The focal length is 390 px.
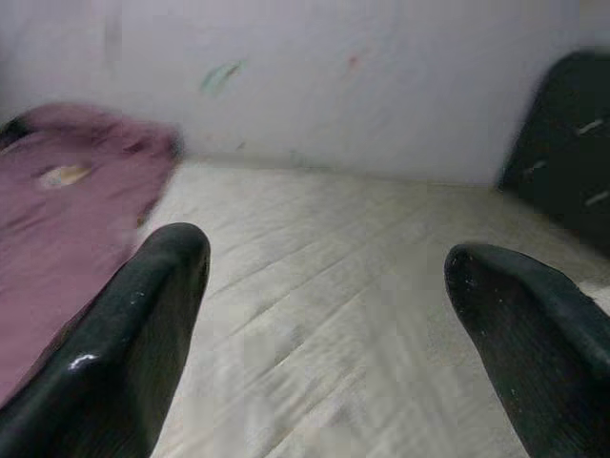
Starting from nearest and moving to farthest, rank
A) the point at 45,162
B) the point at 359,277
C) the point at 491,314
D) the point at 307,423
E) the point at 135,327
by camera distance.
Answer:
the point at 135,327, the point at 491,314, the point at 307,423, the point at 359,277, the point at 45,162

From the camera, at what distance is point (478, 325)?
0.088m

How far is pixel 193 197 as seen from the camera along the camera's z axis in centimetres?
107.1

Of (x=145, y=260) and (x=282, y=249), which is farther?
(x=282, y=249)

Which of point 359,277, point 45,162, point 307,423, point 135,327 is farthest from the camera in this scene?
point 45,162

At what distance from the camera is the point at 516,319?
0.074 metres

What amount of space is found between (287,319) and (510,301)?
2.150 feet

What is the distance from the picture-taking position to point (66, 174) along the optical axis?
3.278ft

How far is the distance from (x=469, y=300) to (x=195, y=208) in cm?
98.4

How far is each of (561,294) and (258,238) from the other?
88.4cm

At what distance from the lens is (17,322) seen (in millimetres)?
586

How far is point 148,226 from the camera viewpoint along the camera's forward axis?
906mm

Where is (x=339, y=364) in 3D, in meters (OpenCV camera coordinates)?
(0.054, 0.224, 0.633)

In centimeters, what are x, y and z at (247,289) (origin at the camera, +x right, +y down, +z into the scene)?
(-11.7, 12.2, 76.5)

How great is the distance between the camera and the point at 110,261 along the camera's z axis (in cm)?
74.1

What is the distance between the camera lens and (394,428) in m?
0.545

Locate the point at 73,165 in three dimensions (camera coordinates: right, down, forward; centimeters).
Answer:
(-63.0, -16.8, 104.5)

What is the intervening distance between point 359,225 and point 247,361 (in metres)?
0.572

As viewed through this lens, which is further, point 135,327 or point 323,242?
point 323,242

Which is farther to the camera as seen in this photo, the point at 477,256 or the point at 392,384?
the point at 392,384

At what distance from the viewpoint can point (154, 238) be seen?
0.090 m

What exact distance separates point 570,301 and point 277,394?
0.558 meters
